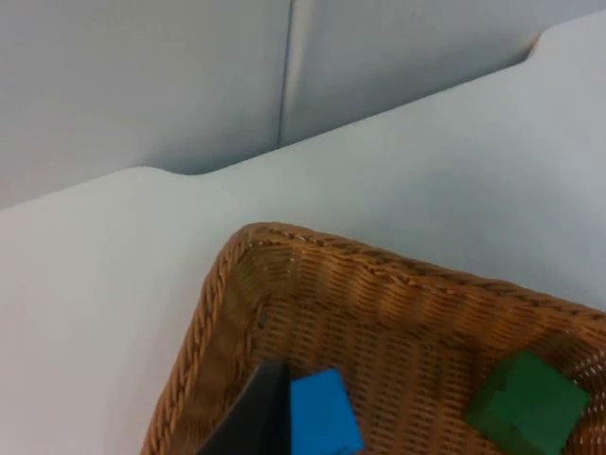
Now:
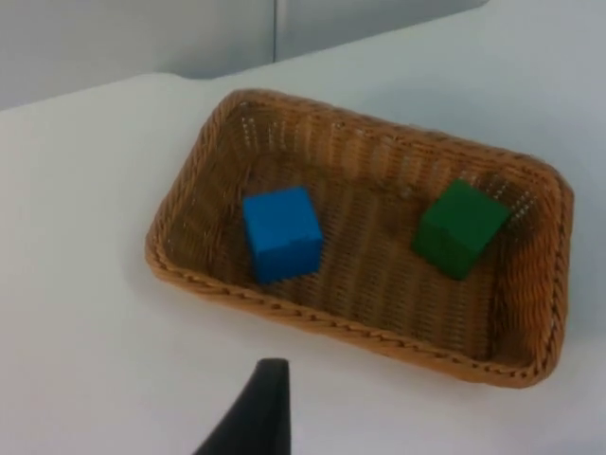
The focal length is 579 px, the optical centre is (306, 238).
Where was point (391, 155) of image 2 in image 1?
[437, 303]
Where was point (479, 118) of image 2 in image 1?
[529, 218]
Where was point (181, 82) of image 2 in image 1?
[169, 179]
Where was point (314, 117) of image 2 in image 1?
[343, 259]
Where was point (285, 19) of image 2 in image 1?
[295, 92]
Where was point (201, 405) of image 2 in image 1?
out of view
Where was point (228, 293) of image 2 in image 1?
out of view
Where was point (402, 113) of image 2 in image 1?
[438, 214]
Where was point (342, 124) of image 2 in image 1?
[377, 269]
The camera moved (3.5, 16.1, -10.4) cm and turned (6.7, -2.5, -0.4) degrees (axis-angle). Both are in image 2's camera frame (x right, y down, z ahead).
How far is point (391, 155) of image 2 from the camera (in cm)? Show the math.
In image 1: (437, 303)
Lens distortion: small
Corrected for the turn = (437, 303) rotated by (-6.7, 2.5, 0.4) degrees = (466, 375)
Disparity in y = 375 − 155 = 220 px
Pixels from centre = 375 − 238 = 137 px
Depth = (focal length × move down − pixels from centre × move ahead) ÷ disparity = (579 × 16.1 − 137 × (-10.4)) ÷ 220 = (9321.9 − (-1424.8)) ÷ 220 = 10746.7 ÷ 220 = 48.8 cm
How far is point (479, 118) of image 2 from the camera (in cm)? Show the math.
In image 1: (529, 218)
Lens distortion: small
Corrected for the turn = (529, 218) rotated by (-6.7, 2.5, 0.4) degrees = (559, 288)
Disparity in y = 288 − 118 = 170 px
Pixels from centre = 288 − 238 = 50 px
Depth = (focal length × move down − pixels from centre × move ahead) ÷ disparity = (579 × 16.1 − 50 × (-10.4)) ÷ 170 = (9321.9 − (-520)) ÷ 170 = 9841.9 ÷ 170 = 57.9 cm
